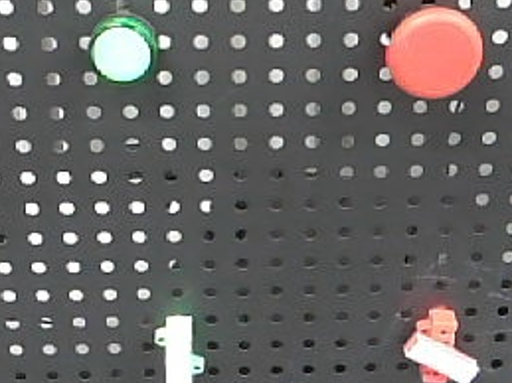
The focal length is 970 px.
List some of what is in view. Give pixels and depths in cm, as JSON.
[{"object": "black perforated pegboard panel", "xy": [80, 133], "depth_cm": 42.2}, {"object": "green round push button", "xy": [123, 48], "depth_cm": 39.4}]
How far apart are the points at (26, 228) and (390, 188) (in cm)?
16.6
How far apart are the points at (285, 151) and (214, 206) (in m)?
0.042
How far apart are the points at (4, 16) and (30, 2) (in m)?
0.013
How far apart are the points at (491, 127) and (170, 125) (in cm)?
14.1
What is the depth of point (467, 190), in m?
0.443
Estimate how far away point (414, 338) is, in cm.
46.9
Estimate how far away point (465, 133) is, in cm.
42.9
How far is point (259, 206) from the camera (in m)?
0.445
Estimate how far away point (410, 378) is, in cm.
49.0
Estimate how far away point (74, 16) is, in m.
0.400
